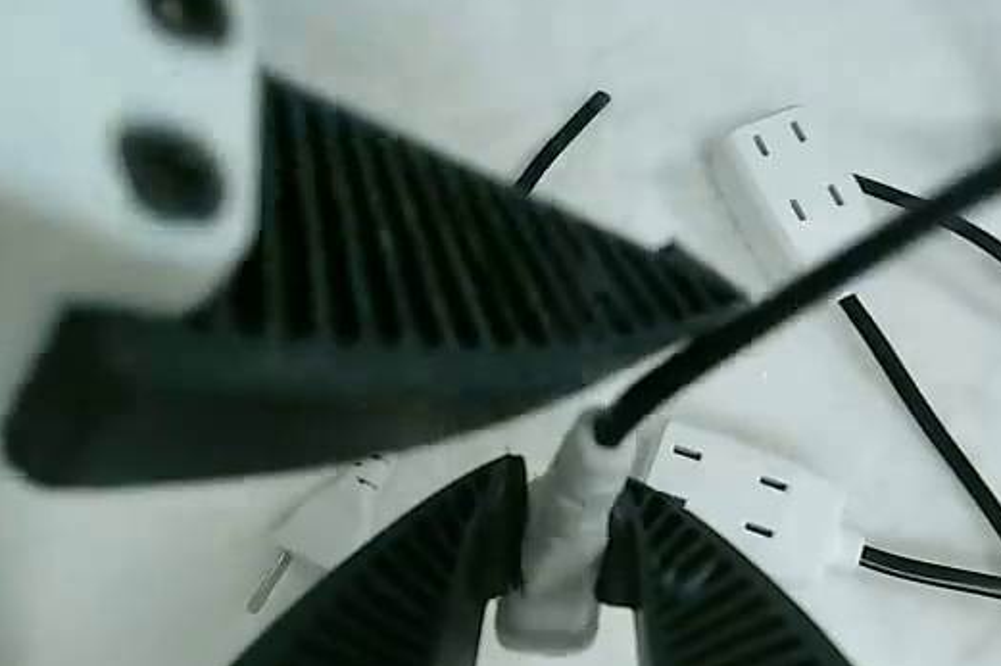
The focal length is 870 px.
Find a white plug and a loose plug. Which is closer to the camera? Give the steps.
White plug: at (546, 603), depth ≈ 12.6 cm
Loose plug: at (316, 542), depth ≈ 22.7 cm
Compare the depths: 12.6 < 22.7
Closer: white plug
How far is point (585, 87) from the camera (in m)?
0.29
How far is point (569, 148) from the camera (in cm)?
28.3
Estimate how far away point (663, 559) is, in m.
0.11
